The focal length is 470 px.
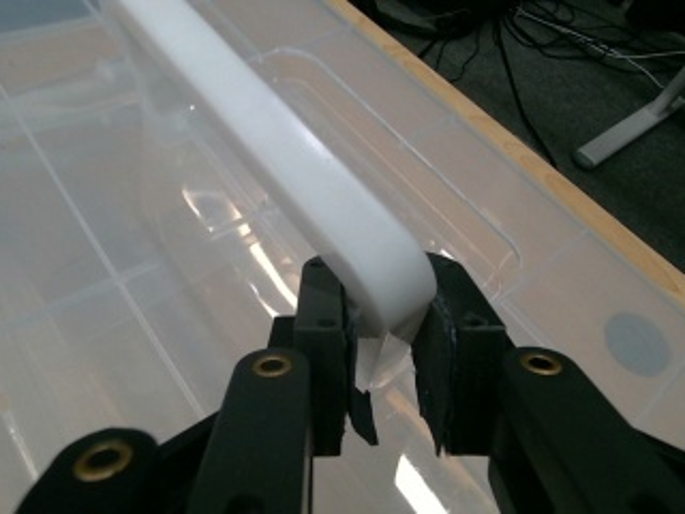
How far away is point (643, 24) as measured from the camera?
5.454 ft

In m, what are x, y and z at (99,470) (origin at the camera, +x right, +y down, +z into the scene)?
(-0.029, 0.025, 0.054)

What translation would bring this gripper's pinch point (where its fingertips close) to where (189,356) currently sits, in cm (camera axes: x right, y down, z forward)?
(-10.7, 5.5, 18.5)

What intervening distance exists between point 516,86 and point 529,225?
1267 mm

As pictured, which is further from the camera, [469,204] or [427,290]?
[469,204]

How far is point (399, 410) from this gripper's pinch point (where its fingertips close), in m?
0.203

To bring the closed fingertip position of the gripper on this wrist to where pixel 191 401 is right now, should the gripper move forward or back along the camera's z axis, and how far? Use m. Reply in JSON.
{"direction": "forward", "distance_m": 0.171}

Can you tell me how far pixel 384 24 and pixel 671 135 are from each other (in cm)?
97.1

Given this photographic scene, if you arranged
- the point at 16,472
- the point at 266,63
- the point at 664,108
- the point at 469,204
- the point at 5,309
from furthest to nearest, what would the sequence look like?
the point at 664,108 > the point at 266,63 > the point at 469,204 > the point at 5,309 > the point at 16,472

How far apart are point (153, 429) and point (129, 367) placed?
1.69 inches

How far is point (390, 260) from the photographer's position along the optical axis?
0.087 meters

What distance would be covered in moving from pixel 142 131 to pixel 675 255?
1.320 meters

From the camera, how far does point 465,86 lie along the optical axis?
4.741 ft

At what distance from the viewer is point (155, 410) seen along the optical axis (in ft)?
0.915

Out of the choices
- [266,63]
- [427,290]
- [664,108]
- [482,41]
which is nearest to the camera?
[427,290]

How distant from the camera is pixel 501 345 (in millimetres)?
75

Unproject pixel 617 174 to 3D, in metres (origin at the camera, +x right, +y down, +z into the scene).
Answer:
(0.785, -0.236, 1.322)

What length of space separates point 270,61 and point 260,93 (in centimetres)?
38.0

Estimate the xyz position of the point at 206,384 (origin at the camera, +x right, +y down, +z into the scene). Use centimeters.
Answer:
(-8.5, 8.0, 28.9)

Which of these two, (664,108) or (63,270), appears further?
(664,108)

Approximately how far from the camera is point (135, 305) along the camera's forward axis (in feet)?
1.020

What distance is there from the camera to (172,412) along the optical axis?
0.280 m

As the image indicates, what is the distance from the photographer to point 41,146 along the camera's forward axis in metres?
0.368

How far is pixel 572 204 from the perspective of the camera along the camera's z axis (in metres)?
0.393

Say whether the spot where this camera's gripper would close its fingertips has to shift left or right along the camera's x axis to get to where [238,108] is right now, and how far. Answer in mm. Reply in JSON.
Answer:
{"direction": "left", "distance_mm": 31}

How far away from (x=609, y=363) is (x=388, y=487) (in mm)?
180

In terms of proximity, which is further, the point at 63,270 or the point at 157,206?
the point at 157,206
